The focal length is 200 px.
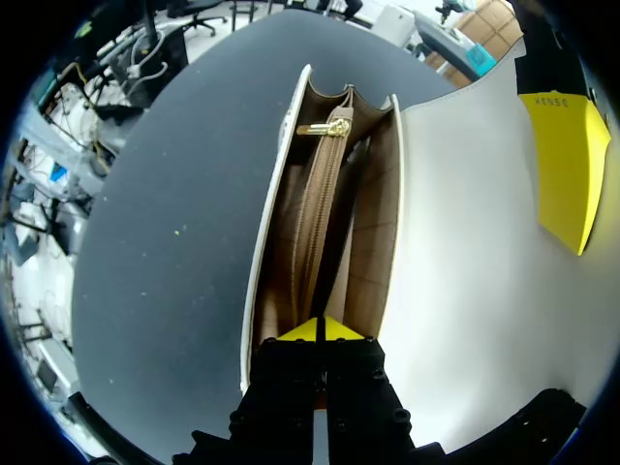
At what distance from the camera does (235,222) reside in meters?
0.184

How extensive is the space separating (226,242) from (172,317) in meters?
0.095

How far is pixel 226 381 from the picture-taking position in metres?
0.157

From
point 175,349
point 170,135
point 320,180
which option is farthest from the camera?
point 170,135

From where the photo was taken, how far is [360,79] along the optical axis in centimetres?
26.1

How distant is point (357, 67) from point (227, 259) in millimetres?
375

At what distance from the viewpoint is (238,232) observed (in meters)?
0.183

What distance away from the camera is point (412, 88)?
30.0 cm

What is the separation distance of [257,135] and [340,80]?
173 mm

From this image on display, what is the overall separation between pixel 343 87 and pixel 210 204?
25.2cm

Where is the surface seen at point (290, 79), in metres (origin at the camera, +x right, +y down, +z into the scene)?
(-0.044, -0.229, 0.224)

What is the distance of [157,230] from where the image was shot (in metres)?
0.158

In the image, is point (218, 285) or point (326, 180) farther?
point (218, 285)

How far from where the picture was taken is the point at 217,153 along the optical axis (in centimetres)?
18.6

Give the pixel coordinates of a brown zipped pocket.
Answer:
(315, 223)

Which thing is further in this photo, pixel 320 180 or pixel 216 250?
pixel 216 250

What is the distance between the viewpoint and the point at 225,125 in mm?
191

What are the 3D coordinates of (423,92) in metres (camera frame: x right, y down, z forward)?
(0.219, -0.316, 0.311)
